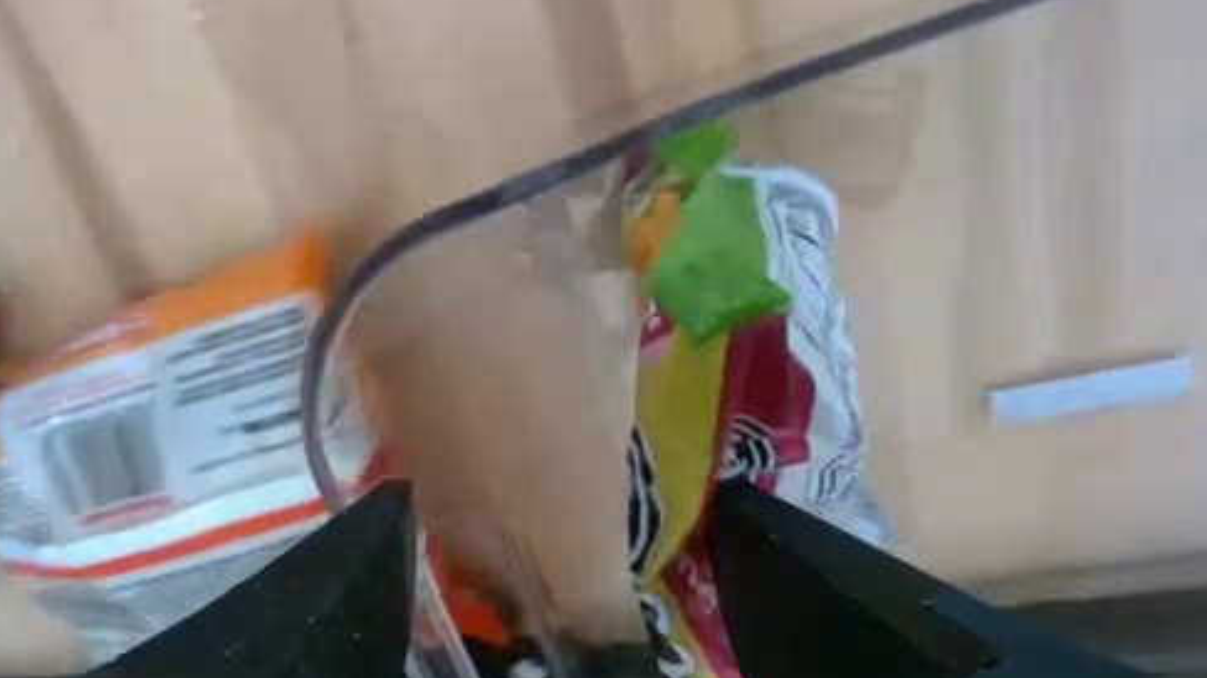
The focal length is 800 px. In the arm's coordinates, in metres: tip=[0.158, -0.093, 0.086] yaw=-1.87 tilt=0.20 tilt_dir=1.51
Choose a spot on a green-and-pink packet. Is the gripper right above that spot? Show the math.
Green-and-pink packet: pixel (738, 416)
Going straight down, the gripper lands at: (617, 289)
Gap right in the image ≈ 0.020 m
Gap up in the image ≈ 0.013 m, after correcting for the viewing angle (in raw pixels, the point is below the landing spot)
Image right, in the arm's axes = (cos(yaw), sin(yaw)) = (cos(-1.87), sin(-1.87)) = (-0.295, -0.956)
Image up, in the arm's axes = (-sin(yaw), cos(yaw)) = (0.956, -0.295)
Move = gap right · image right + gap up · image up = 0.020 · (-0.295, -0.956) + 0.013 · (0.956, -0.295) = (0.007, -0.023) m
New position = tip + move = (0.158, -0.093) + (0.007, -0.023) = (0.165, -0.116) m
Distance to move = √(0.007² + (-0.023)²) = 0.024 m
Lined up (within 0.02 m)? 0.024 ≥ 0.02, so no
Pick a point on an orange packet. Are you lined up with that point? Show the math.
Orange packet: pixel (157, 454)
Going straight down, the gripper lands at: (617, 289)
Gap right in the image ≈ -0.111 m
Gap up in the image ≈ -0.040 m
Image right, in the arm's axes = (cos(yaw), sin(yaw)) = (cos(-1.87), sin(-1.87)) = (-0.295, -0.956)
Image up, in the arm's axes = (-sin(yaw), cos(yaw)) = (0.956, -0.295)
Move = gap right · image right + gap up · image up = -0.111 · (-0.295, -0.956) + (-0.040) · (0.956, -0.295) = (-0.005, 0.118) m
New position = tip + move = (0.158, -0.093) + (-0.005, 0.118) = (0.153, 0.025) m
Distance to move = √((-0.005)² + 0.118²) = 0.118 m
Lined up (within 0.02 m)? 0.118 ≥ 0.02, so no
